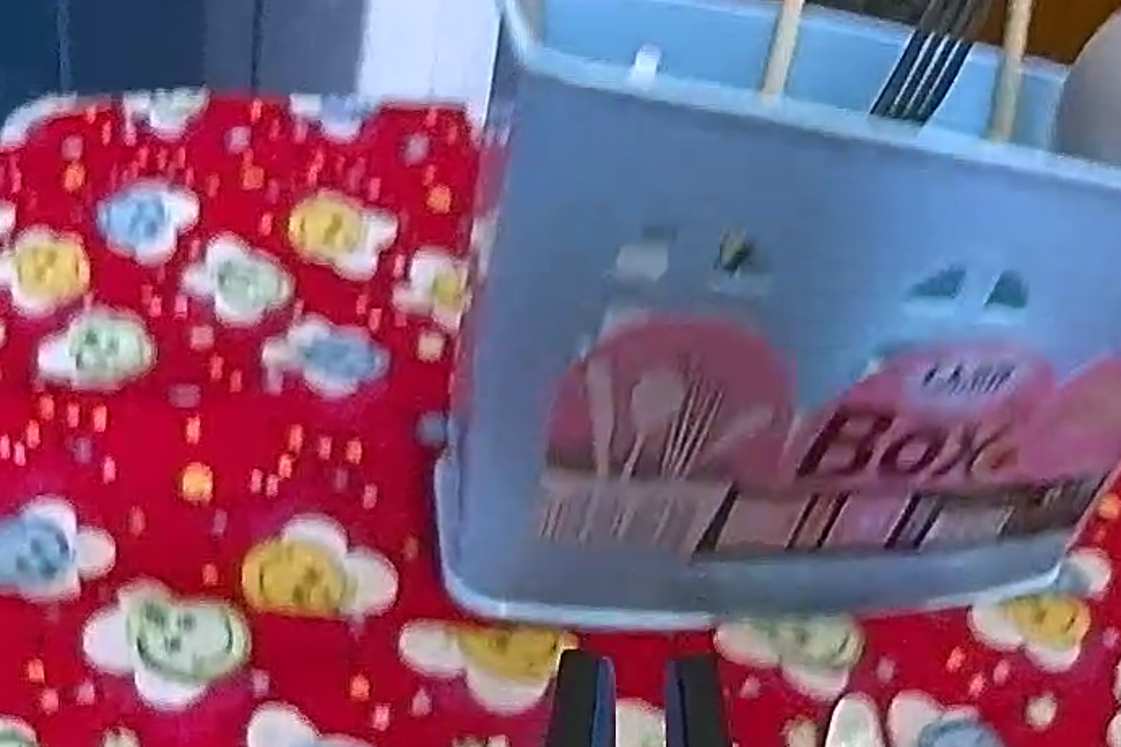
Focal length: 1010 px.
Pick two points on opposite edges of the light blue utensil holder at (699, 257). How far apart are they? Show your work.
True size ≈ 14.9 cm
Edges: (800, 612), (879, 21)
Apparent size = √((879 - 800)² + (612 - 21)²) = 596 px
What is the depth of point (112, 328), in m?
0.285
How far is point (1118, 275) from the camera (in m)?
0.203
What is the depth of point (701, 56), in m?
0.218
